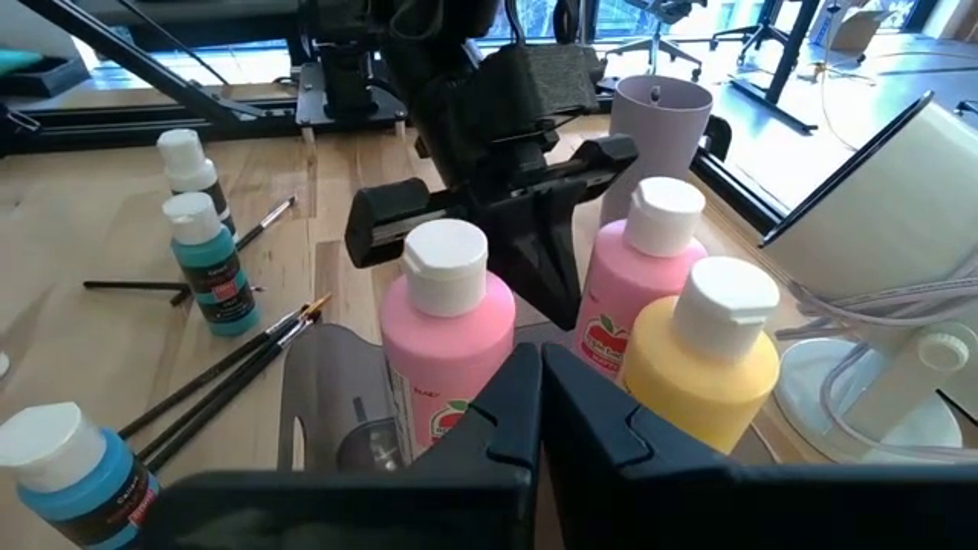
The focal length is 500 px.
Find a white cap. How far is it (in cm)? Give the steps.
Location: (52, 442)
Endpoints: (23, 411), (74, 481)
Span in pixels = sqrt((74 - 23)^2 + (481 - 411)^2) = 87 px
Physical span: about 3.2 cm
Depth = focal length * physical span / span in pixels = 500 * 3.2 / 87 = 18.4 cm
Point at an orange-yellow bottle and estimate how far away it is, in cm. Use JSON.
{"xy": [700, 367], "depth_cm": 15.2}
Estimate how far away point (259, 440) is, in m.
0.286
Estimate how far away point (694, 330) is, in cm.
15.2
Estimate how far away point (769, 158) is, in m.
2.586
